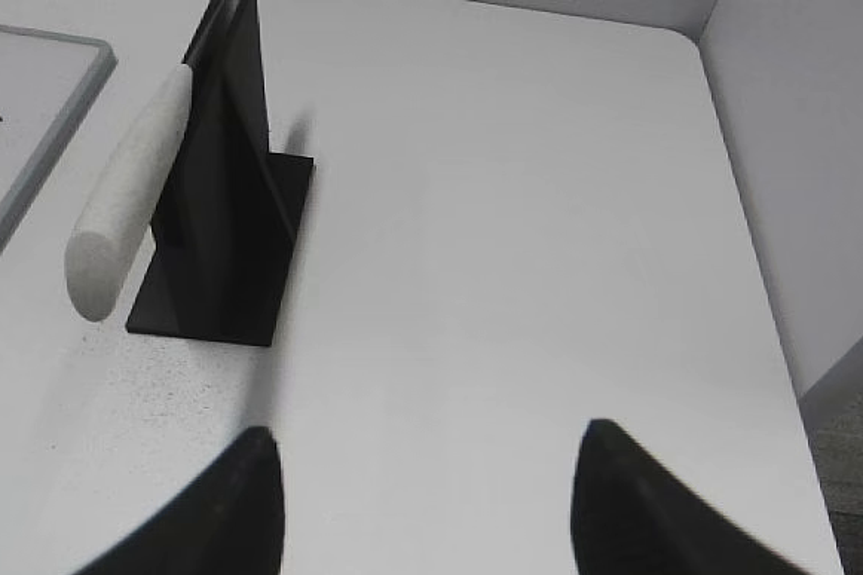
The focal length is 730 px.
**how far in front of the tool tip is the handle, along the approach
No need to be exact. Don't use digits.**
one hundred forty-six millimetres

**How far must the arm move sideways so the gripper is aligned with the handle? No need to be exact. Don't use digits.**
left by one hundred nine millimetres

